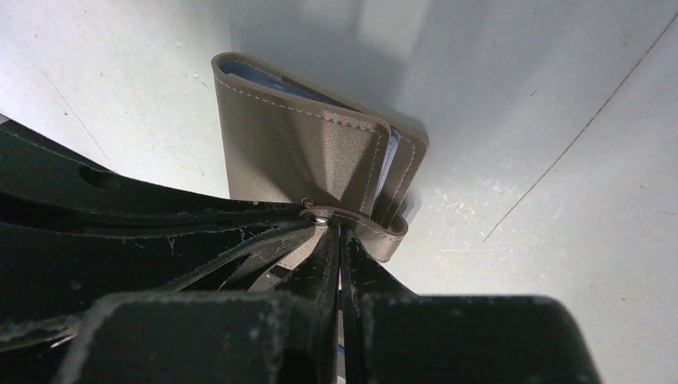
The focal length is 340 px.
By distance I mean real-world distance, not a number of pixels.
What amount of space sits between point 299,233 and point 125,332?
99 mm

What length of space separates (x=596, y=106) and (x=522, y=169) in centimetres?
2.7

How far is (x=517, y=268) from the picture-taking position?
137 millimetres

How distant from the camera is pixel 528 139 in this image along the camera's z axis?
10.1 cm

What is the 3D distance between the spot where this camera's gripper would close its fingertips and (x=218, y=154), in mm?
79

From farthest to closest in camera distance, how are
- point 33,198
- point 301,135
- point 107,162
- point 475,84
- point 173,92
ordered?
point 107,162
point 173,92
point 301,135
point 475,84
point 33,198

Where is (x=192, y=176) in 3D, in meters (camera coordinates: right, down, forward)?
(-0.089, -0.010, 0.203)

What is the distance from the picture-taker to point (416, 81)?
0.105 meters

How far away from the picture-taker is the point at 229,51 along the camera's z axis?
130 mm

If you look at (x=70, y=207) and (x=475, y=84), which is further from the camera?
(x=475, y=84)

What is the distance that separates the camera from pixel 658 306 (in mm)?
119

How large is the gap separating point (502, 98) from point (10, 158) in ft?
0.382

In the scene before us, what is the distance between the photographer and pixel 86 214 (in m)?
0.073

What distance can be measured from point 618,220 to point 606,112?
0.124 feet

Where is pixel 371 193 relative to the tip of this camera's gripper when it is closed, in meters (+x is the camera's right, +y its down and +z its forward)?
(0.011, -0.017, -0.022)

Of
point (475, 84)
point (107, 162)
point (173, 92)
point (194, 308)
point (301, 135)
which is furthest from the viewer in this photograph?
point (107, 162)

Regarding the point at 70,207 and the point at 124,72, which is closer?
the point at 70,207

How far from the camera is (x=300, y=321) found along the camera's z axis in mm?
35

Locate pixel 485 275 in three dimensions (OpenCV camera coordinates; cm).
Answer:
(6.2, 3.5, 14.7)

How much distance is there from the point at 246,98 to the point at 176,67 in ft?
0.183

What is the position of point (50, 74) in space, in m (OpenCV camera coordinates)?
(-0.171, -0.070, 0.200)

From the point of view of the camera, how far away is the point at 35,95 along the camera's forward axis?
227mm

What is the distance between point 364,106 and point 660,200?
0.091 meters

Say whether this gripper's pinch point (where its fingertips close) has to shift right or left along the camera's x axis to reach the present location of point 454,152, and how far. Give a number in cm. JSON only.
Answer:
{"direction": "right", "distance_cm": 3.8}

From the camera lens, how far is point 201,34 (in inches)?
5.16

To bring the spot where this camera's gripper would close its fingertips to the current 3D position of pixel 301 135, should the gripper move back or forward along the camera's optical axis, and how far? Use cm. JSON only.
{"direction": "back", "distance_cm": 3.1}
